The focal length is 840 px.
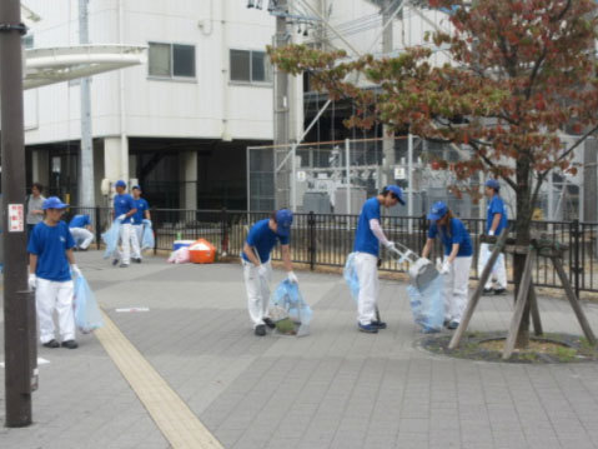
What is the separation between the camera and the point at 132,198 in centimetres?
1764

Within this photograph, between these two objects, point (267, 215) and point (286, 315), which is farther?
point (267, 215)

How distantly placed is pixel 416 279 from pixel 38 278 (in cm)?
411

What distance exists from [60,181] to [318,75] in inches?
1167

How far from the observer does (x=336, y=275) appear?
50.9 ft

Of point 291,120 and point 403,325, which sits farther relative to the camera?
point 291,120

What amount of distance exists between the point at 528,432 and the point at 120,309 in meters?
7.15

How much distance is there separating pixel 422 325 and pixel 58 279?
160 inches

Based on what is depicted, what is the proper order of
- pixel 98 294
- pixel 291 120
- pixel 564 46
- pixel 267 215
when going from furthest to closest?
pixel 291 120 > pixel 267 215 > pixel 98 294 > pixel 564 46

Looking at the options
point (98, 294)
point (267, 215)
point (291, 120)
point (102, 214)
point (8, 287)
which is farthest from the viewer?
point (291, 120)

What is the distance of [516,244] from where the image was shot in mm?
8564

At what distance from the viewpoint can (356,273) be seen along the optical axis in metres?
9.70

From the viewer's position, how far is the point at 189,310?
1155cm

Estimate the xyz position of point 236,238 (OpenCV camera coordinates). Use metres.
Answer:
(-1.32, 0.29, 17.89)

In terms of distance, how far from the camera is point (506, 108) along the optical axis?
25.8 ft

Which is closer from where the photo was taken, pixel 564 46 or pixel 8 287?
pixel 8 287

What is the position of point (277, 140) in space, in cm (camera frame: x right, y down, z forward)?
(-54, -213, 2152)

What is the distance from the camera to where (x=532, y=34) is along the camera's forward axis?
805 cm

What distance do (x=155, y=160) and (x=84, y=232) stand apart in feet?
84.8

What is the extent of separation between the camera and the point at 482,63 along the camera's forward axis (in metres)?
8.65

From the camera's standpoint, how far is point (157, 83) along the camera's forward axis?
90.1ft

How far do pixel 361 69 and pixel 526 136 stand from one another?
5.83 ft

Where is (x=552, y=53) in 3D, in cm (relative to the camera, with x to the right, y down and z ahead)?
(246, -166, 820)
